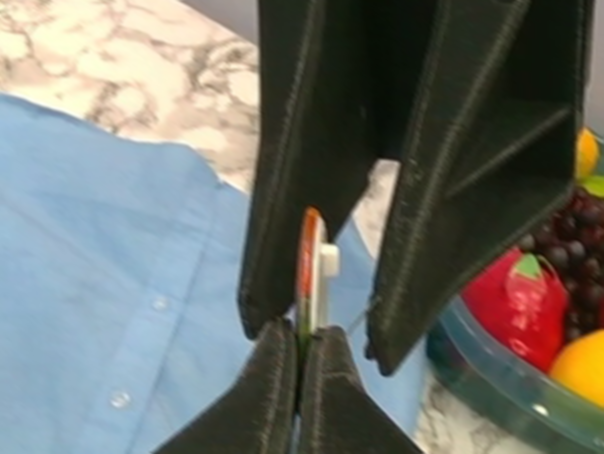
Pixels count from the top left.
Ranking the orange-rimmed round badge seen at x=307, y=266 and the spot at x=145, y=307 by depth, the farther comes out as the spot at x=145, y=307.
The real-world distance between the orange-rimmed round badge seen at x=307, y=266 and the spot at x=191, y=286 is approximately 40.7 centimetres.
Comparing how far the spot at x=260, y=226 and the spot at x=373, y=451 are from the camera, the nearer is the spot at x=373, y=451.
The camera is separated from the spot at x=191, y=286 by 55.5 centimetres.
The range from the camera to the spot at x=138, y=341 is 50.5 centimetres.
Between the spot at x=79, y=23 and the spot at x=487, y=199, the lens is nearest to the spot at x=487, y=199.
